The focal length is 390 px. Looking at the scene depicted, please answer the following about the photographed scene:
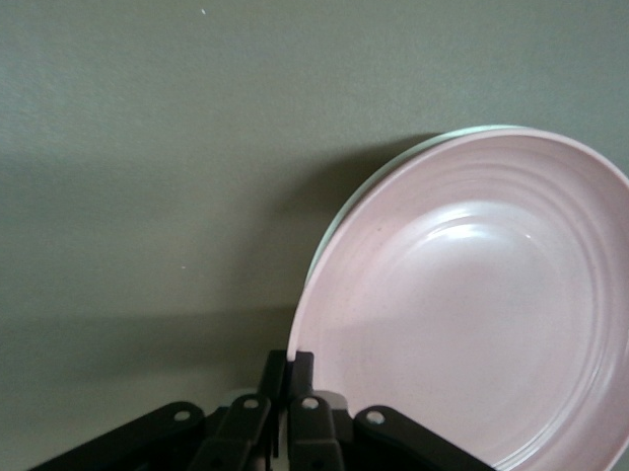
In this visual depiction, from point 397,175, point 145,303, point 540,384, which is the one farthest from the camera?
point 540,384

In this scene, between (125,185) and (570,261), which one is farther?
(570,261)

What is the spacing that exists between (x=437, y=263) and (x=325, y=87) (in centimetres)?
10.6

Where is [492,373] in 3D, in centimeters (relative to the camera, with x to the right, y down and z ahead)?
(10.0, 7.8, 21.9)

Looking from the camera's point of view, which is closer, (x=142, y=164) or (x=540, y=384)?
(x=142, y=164)

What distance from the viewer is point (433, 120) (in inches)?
8.05

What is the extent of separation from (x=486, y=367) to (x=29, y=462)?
25.1 centimetres

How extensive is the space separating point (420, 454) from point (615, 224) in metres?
0.179

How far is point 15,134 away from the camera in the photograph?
17.1 centimetres

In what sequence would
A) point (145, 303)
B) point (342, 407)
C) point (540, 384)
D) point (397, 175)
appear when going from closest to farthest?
point (342, 407), point (397, 175), point (145, 303), point (540, 384)

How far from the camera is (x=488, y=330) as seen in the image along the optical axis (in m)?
0.216

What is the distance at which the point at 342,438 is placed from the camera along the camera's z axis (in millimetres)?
107

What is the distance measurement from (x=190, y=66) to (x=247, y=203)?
67mm

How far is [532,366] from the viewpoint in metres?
0.222

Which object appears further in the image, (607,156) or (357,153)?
(607,156)

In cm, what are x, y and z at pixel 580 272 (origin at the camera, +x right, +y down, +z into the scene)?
(14.7, 2.1, 21.5)

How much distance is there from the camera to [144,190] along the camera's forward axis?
18.6 cm

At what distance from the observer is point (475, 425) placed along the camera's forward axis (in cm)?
21.5

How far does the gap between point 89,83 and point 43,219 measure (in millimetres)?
66

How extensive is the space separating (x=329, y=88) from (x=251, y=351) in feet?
0.470

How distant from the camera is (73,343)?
0.641 ft

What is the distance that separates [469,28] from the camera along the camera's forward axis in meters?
0.198

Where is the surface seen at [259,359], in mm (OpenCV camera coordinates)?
(-31, 68, 215)
